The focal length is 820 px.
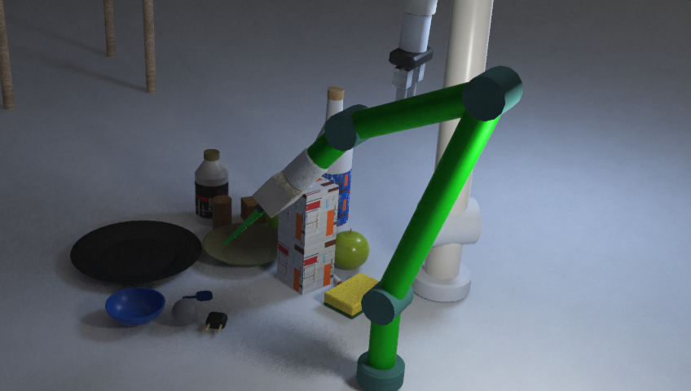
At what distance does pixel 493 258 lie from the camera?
1.561 m

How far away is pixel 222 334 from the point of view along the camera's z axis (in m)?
1.286

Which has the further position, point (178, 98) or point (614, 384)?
point (178, 98)

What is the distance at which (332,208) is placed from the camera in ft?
4.503

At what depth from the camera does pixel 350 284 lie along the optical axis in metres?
1.396

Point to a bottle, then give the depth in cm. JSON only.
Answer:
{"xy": [209, 186], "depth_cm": 157.2}

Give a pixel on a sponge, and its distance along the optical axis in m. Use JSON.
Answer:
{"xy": [349, 295], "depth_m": 1.365}

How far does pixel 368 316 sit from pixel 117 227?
632 mm

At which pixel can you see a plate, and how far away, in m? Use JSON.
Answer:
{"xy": [244, 247], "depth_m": 1.534}

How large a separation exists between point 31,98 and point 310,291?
3.932ft

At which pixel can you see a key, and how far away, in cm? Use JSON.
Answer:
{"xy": [201, 296], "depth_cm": 137.6}

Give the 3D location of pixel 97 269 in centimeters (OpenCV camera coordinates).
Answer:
(-43.0, 12.8, 142.0)

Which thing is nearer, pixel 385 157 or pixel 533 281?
pixel 533 281

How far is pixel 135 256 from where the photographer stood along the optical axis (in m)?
1.480

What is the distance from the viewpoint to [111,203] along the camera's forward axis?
1.673 m

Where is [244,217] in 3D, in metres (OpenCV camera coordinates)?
(-0.202, 0.045, 1.633)

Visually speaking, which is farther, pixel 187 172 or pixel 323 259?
pixel 187 172

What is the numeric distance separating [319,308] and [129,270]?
34.3cm

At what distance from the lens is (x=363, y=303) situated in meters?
1.133

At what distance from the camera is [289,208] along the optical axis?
136.9cm

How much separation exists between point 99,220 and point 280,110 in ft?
2.501
